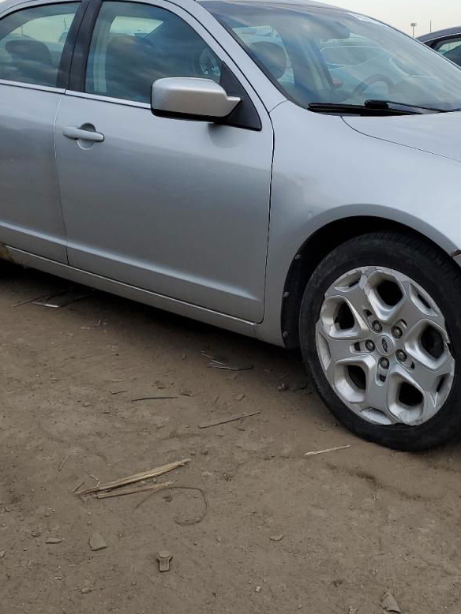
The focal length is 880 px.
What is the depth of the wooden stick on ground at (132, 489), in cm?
277.3
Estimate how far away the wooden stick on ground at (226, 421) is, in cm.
328.9
